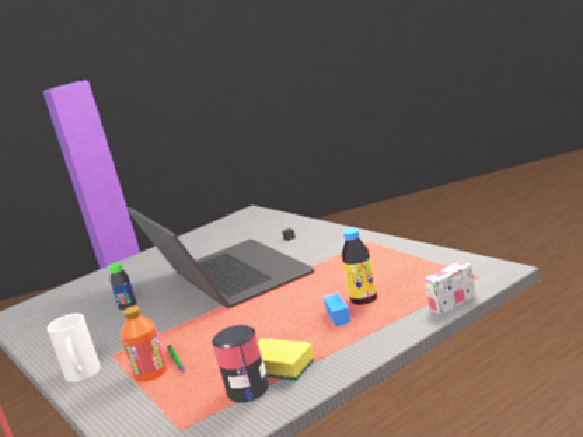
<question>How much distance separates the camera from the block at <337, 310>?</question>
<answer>Approximately 134 centimeters</answer>
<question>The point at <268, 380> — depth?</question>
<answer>Approximately 122 centimeters</answer>
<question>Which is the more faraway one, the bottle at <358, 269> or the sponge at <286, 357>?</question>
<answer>The bottle</answer>
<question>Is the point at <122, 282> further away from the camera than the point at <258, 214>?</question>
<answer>No</answer>
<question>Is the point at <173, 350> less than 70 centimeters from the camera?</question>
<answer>No</answer>
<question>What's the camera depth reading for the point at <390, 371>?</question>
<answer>Approximately 121 centimeters</answer>
